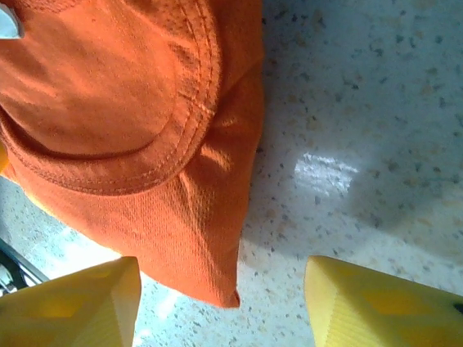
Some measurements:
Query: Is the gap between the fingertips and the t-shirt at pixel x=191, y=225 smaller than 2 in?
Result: Yep
